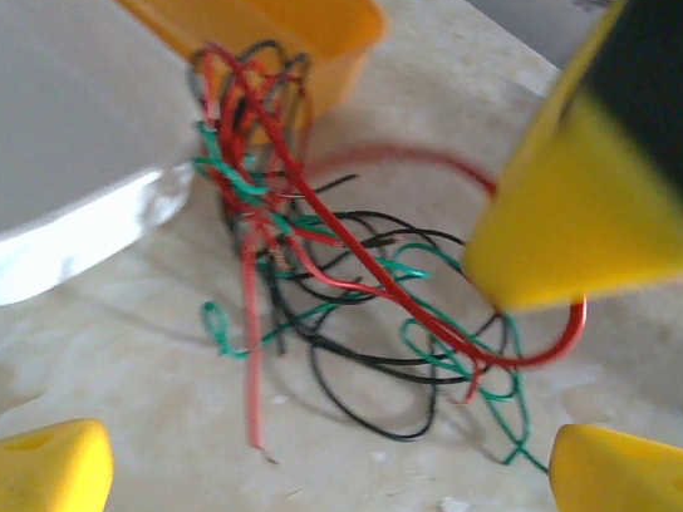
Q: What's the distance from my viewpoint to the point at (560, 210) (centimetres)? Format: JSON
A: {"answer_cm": 9}
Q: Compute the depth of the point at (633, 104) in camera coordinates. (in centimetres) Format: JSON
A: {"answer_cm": 8}
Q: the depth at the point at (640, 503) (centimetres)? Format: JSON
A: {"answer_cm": 7}
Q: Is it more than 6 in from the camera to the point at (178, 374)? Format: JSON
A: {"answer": true}
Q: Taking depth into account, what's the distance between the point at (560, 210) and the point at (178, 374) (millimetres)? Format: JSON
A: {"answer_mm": 194}
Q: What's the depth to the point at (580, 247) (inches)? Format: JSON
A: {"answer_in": 3}
